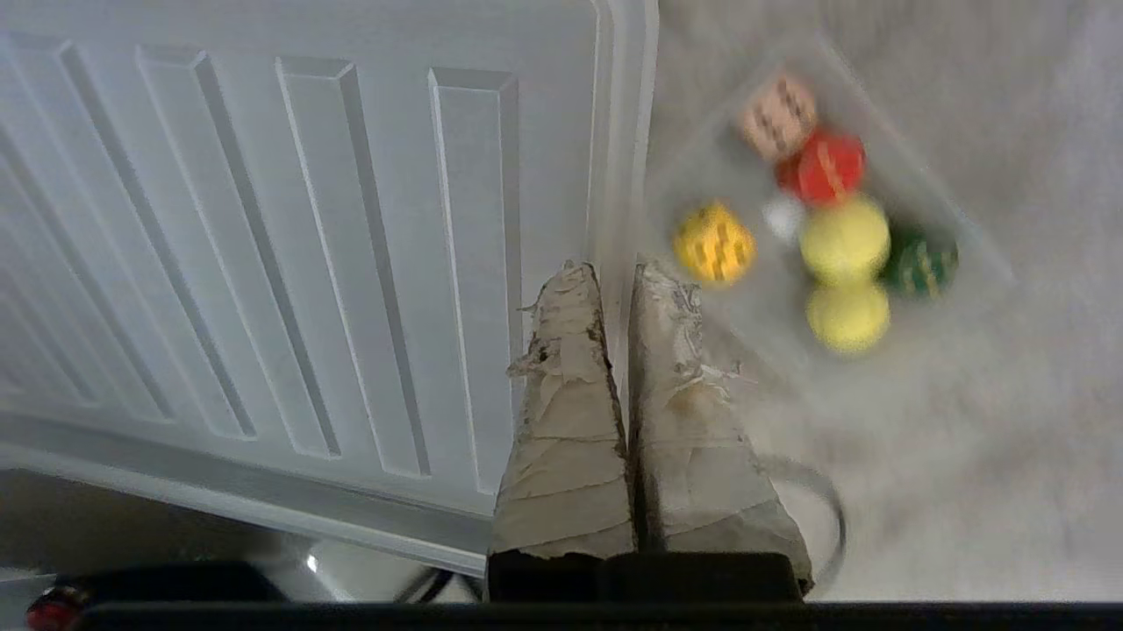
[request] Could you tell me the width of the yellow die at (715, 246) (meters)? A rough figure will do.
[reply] 0.06
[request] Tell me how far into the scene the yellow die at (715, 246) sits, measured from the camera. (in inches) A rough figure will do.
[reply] 17
